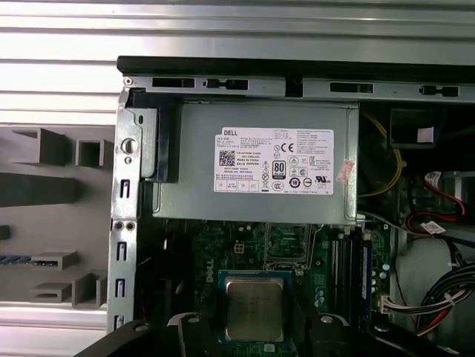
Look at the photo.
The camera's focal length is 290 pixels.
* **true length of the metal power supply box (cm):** 11.5
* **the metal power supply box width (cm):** 7.8
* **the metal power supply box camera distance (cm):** 19.2
